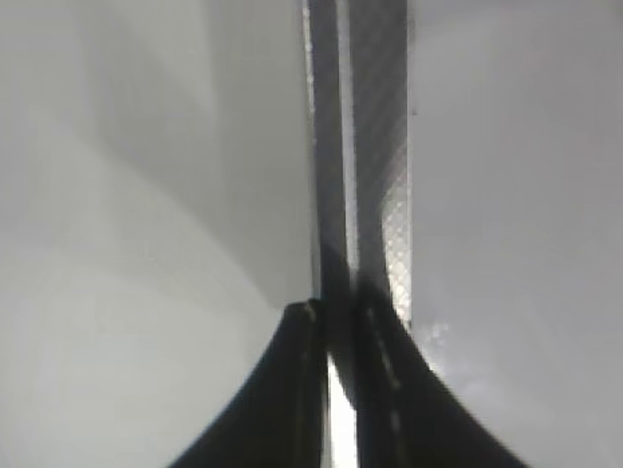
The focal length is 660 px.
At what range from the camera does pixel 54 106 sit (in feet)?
0.35

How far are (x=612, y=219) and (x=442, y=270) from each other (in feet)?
0.10

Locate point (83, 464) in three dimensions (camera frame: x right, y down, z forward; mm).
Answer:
(-46, 47, 141)

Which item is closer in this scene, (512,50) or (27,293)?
(512,50)

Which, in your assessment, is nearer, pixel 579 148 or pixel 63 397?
pixel 579 148

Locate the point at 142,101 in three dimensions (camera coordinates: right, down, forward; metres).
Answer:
(-0.027, -0.022, 0.106)

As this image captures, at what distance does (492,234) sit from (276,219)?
3.8 cm

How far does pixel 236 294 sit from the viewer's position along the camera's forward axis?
0.12 meters

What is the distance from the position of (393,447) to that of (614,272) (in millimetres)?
66

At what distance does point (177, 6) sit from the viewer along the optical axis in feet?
0.33

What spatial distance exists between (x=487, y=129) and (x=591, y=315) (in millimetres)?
44

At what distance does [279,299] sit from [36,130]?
51 mm

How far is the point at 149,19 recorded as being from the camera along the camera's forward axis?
0.329 feet

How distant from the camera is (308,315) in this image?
0.11 meters

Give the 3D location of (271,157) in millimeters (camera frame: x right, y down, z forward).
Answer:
(-7, -13, 111)

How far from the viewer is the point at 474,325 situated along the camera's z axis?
0.13 meters

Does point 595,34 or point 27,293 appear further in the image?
point 27,293

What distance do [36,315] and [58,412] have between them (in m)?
0.02

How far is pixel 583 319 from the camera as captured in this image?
0.13m

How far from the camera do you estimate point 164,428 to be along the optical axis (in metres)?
0.14

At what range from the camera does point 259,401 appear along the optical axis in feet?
0.28
